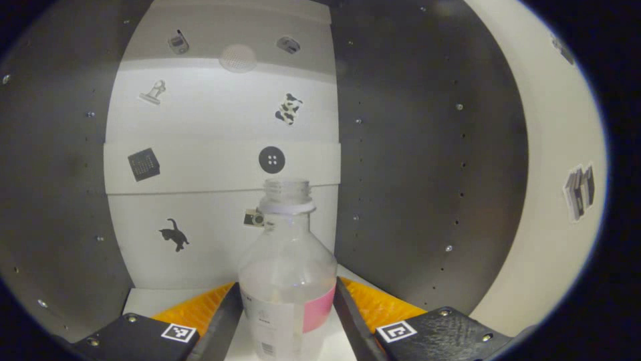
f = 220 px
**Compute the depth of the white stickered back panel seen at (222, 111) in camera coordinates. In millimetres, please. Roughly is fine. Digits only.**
264

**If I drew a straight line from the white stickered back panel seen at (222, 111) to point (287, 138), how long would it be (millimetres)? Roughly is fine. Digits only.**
110

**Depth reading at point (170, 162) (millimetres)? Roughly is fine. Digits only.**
231

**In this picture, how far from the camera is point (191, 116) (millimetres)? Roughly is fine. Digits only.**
242

